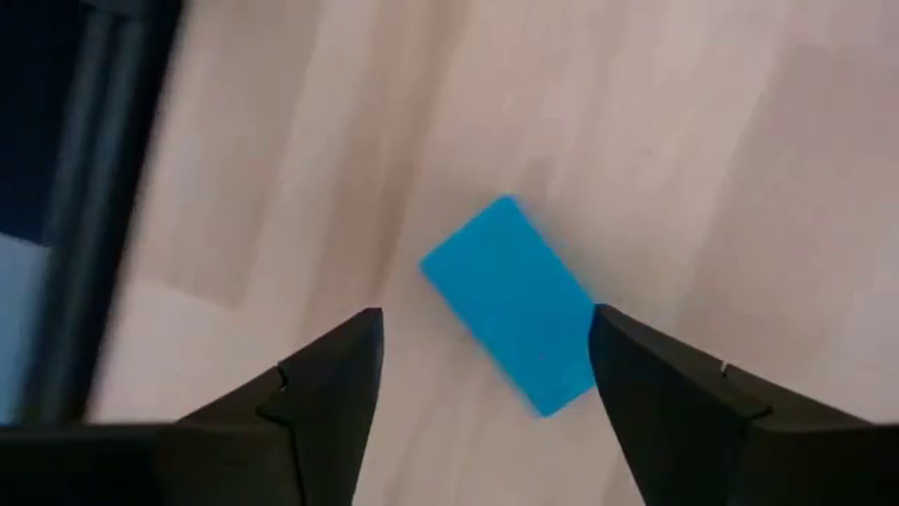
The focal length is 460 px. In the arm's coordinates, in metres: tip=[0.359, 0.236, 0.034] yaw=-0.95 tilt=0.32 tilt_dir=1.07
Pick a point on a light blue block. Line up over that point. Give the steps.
Light blue block: pixel (507, 286)
Where the gripper would land: (496, 304)
Error right in the picture ≈ 0.003 m
Error up in the picture ≈ 0.006 m
Picture right, in the arm's axes = (cos(yaw), sin(yaw)) = (cos(-0.95), sin(-0.95)) = (0.582, -0.813)
Picture up, in the arm's axes = (-sin(yaw), cos(yaw)) = (0.813, 0.582)
Move = error right × picture right + error up × picture up = 0.003 × (0.582, -0.813) + 0.006 × (0.813, 0.582) = (0.007, 0.001) m
Goal = tip + move = (0.359, 0.236) + (0.007, 0.001) = (0.366, 0.237) m
Length of the move = √(0.007² + 0.001²) = 0.007 m
Lined up before moving (within 0.02 m)? 0.007 < 0.02, so yes
